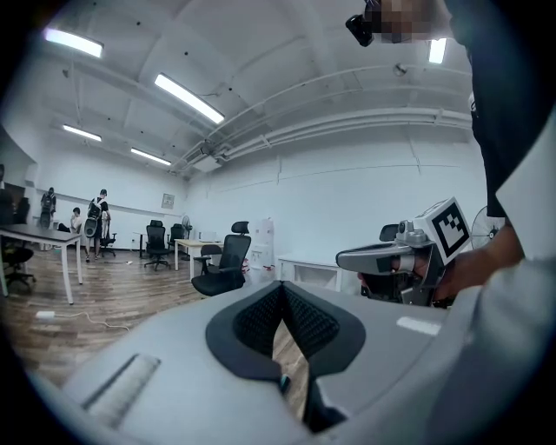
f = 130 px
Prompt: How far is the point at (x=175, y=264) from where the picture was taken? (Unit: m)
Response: around 2.568 m

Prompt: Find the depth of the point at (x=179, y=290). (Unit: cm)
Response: around 168.7 cm

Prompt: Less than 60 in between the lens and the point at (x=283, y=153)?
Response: no

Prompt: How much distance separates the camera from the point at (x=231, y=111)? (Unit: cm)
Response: around 224.6 cm

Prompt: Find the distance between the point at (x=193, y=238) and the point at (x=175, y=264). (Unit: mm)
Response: around 1472 mm

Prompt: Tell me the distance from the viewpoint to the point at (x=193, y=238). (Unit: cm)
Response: around 391.0 cm

